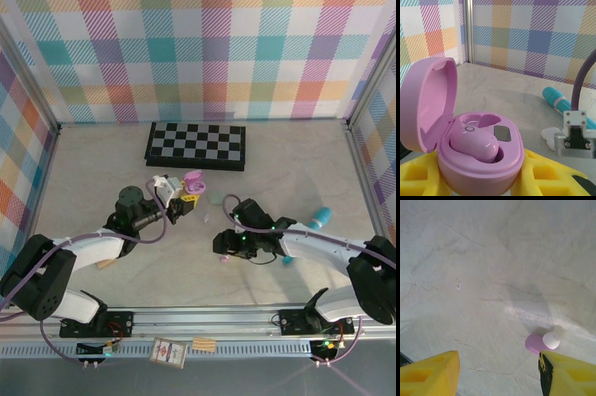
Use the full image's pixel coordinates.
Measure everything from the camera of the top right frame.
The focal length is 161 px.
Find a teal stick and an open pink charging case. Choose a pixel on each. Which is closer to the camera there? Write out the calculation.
Teal stick: pixel (554, 99), depth ≈ 44.2 cm
Open pink charging case: pixel (479, 178), depth ≈ 5.5 cm
Depths: 5.5 < 44.2
Closer to the camera: open pink charging case
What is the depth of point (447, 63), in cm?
9.2
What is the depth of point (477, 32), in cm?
78.3
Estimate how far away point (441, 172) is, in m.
0.065
